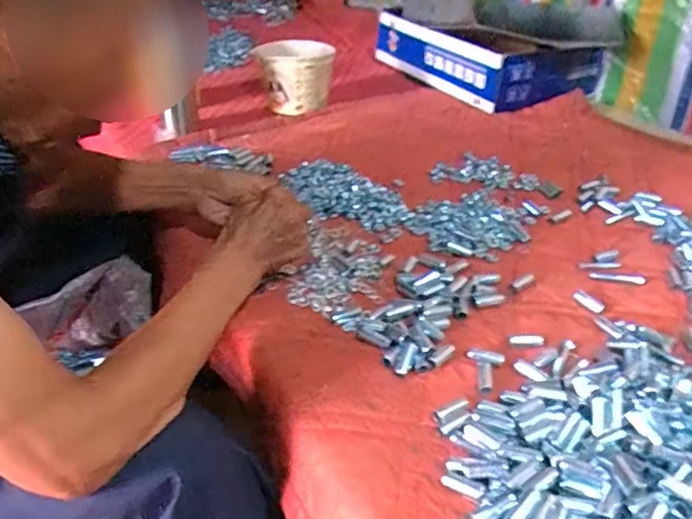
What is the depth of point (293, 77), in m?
1.107
